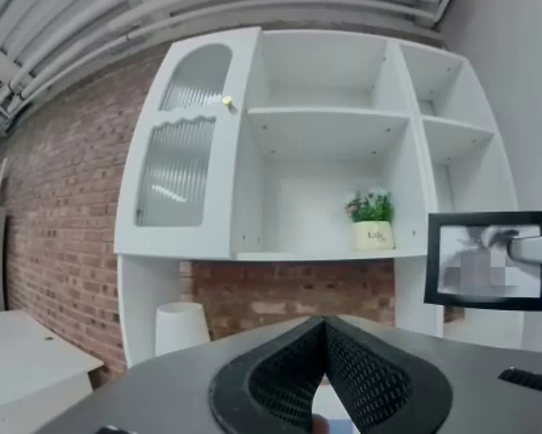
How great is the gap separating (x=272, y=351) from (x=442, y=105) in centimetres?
92.5

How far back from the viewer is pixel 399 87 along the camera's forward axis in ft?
1.308

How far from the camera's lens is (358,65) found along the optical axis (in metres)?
0.531

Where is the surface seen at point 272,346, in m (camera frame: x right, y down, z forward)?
(-0.001, 0.054, 0.076)

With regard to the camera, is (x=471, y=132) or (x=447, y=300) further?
(x=471, y=132)

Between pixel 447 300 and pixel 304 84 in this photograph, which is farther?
pixel 304 84

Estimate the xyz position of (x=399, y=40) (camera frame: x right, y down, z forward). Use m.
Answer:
(0.360, -0.560, 0.408)

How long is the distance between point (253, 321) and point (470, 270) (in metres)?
0.643

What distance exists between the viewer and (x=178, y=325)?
0.416 m

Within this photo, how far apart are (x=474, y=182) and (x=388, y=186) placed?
29.2cm

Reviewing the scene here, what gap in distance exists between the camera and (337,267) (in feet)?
2.040

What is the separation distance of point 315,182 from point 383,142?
241 mm

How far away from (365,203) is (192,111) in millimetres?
483

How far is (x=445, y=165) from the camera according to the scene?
53.4 centimetres

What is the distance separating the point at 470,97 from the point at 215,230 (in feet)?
2.718

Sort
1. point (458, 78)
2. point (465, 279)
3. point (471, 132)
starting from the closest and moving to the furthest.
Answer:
point (465, 279) < point (471, 132) < point (458, 78)

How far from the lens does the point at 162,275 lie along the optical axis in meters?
0.552

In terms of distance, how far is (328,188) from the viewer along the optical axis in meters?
0.607

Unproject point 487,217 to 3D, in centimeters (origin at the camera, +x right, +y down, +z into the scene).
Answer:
(23.7, 0.0, 14.1)

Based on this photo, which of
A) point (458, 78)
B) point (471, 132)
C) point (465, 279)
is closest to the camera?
point (465, 279)

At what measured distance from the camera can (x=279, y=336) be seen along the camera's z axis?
8.9cm

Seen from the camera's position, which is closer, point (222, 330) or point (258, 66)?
point (258, 66)

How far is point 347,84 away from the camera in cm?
62.6
